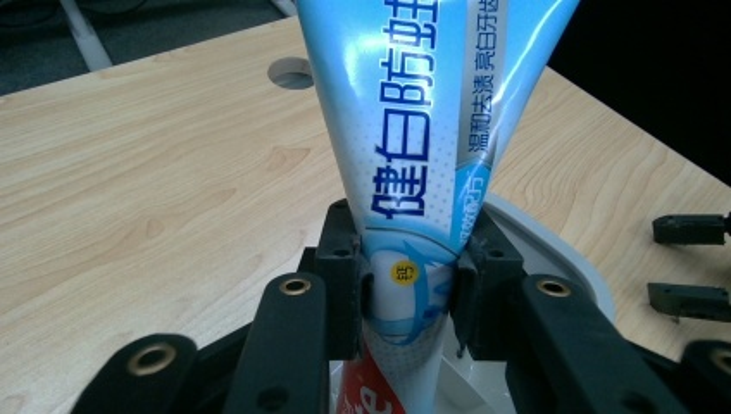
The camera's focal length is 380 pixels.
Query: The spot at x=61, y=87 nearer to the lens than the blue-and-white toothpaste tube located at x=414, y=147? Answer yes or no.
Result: no
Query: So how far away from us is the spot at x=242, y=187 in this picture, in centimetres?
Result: 27.3 centimetres
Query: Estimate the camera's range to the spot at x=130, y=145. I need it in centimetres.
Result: 28.1 centimetres
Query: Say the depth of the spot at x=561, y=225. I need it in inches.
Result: 11.4 inches
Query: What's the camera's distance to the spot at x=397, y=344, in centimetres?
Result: 8.8 centimetres
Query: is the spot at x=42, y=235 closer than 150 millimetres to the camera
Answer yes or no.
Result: no
